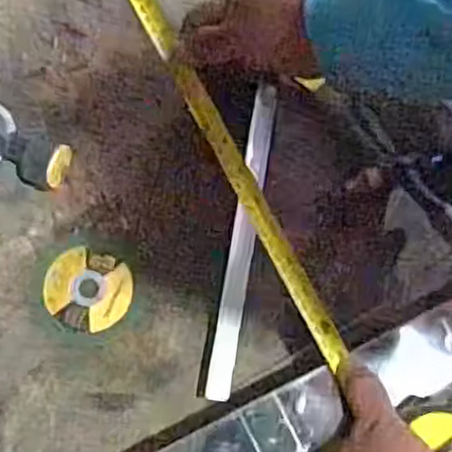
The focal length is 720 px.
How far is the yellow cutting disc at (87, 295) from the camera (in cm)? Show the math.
Endpoints: (41, 290), (134, 290)
Real size ≈ 7.2 cm
Size in the image = 134 − 41 = 93 px
Depth = focal length × real size ÷ size in the image = 720 × 7.2 ÷ 93 = 55.7 cm
